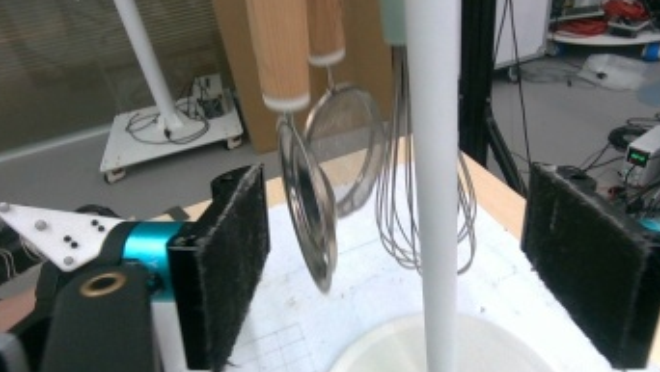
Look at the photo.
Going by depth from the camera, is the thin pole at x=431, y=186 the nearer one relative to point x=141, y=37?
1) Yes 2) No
1
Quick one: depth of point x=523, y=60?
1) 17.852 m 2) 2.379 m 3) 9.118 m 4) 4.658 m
2
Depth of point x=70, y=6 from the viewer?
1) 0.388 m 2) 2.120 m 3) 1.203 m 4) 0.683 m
2
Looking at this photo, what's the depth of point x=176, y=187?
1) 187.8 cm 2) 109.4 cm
1
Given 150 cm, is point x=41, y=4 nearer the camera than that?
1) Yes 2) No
2
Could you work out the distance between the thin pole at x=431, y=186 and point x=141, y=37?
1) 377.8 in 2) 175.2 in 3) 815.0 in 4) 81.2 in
4
